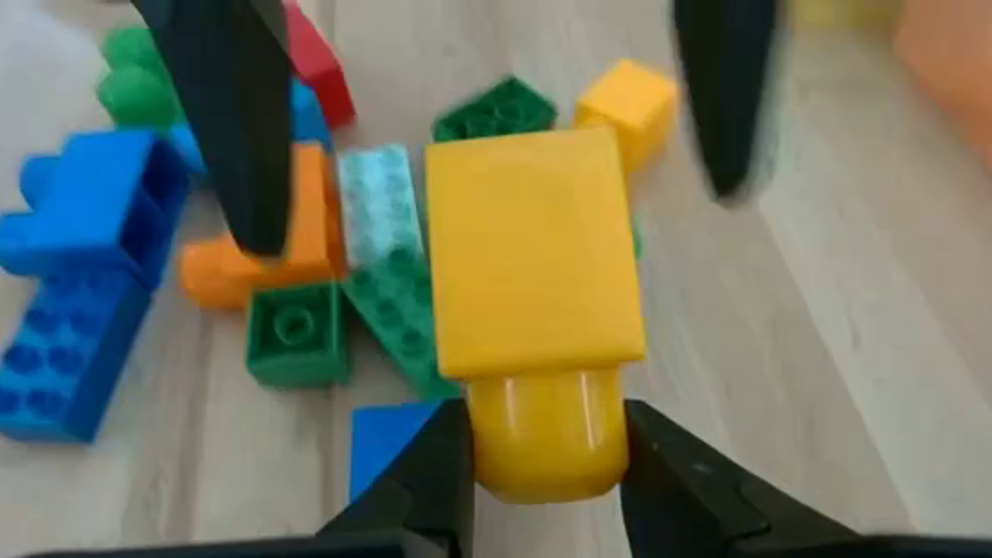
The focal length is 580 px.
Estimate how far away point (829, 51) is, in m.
0.307
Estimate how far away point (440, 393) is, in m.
0.203
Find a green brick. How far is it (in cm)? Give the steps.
Pixel: (297, 335)
Edges: (292, 287), (300, 385)
Apparent span = sqrt((300 - 292)^2 + (385 - 287)^2) = 98 px
Actual span: about 3.6 cm
Distance from the camera = focal length * actual span / apparent span = 580 * 3.6 / 98 = 21.3 cm
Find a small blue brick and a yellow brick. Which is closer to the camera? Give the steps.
Small blue brick: at (42, 402), depth: about 19.6 cm
Yellow brick: at (629, 101), depth: about 24.6 cm
Compare the depths: 19.6 < 24.6
Answer: small blue brick
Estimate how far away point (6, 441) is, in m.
0.210
